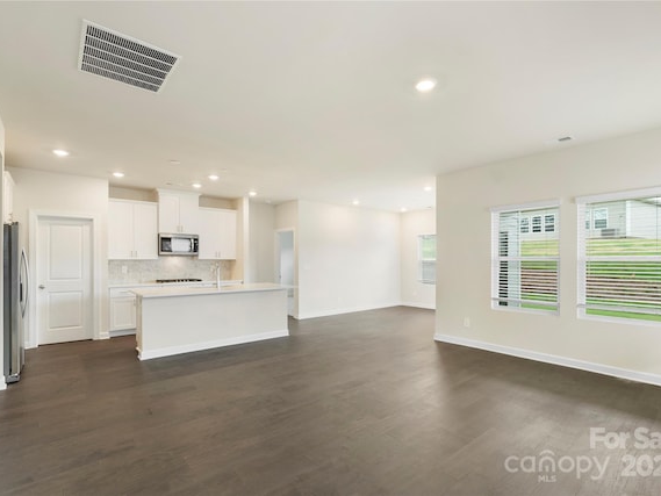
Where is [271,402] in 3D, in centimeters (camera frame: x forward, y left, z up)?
(324, 56, -146)

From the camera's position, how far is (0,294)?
359 cm

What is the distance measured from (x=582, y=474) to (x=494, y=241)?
3337 millimetres

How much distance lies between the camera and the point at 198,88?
9.26 ft

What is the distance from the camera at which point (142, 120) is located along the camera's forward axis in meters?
3.45

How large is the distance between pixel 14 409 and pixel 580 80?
5.56 metres

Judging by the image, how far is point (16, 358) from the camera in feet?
12.8

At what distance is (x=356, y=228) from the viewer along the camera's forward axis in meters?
8.85

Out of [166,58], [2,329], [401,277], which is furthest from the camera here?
[401,277]

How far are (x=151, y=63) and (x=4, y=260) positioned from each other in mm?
2995

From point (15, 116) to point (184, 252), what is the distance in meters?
3.85

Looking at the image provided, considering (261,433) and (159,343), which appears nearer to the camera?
(261,433)

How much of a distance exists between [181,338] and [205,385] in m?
1.51

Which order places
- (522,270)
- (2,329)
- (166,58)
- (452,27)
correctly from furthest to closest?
(522,270) → (2,329) → (166,58) → (452,27)

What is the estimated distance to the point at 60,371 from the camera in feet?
13.9

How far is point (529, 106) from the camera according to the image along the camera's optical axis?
306cm

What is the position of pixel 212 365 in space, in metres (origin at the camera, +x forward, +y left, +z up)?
(4.40, 1.51, -1.50)

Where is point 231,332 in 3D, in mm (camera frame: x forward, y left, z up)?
(5471, 1562, -1349)

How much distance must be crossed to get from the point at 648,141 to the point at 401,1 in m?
3.56

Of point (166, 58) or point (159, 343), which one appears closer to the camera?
point (166, 58)

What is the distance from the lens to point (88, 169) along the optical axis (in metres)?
5.31

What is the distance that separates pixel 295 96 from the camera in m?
2.93

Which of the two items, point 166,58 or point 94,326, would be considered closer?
point 166,58
